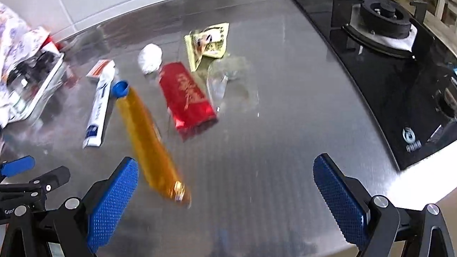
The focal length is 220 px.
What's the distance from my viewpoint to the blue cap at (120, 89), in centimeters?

around 34.5 cm

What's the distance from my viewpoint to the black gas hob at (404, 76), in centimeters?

around 25.8 cm

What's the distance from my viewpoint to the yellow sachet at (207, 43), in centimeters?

around 32.1 cm

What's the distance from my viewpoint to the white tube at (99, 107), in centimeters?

around 31.3 cm

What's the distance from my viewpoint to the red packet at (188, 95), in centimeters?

around 29.4 cm

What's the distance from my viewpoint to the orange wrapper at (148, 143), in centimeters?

around 24.6 cm

